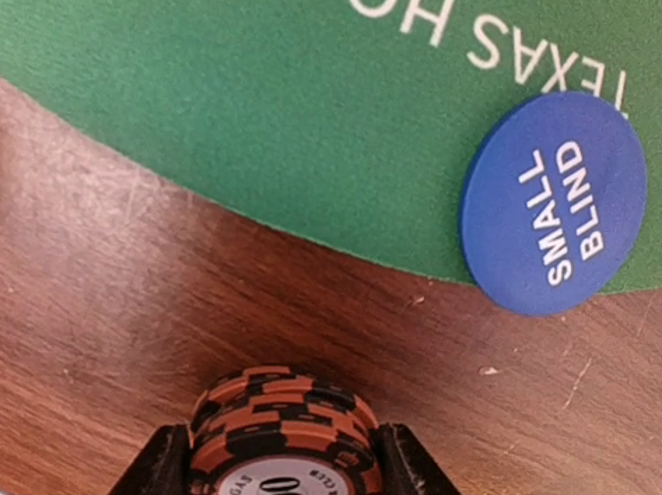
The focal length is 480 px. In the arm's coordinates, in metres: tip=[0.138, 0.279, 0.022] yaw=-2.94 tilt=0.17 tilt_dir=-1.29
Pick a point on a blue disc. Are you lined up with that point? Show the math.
Blue disc: pixel (554, 193)
Going straight down, the gripper lands at: (282, 452)
Offset right in the picture ≈ 0.057 m
Offset up in the picture ≈ 0.054 m
Picture right, in the arm's axes = (cos(yaw), sin(yaw)) = (cos(-2.94), sin(-2.94)) = (-0.980, -0.200)
Picture up, in the arm's axes = (-sin(yaw), cos(yaw)) = (0.200, -0.980)
Move = offset right · picture right + offset up · picture up = 0.057 · (-0.980, -0.200) + 0.054 · (0.200, -0.980) = (-0.045, -0.064) m
Target = tip + move = (0.138, 0.279) + (-0.045, -0.064) = (0.093, 0.215) m
Length of the move = √((-0.045)² + (-0.064)²) = 0.078 m
Lined up (within 0.02 m)? 0.078 ≥ 0.02, so no
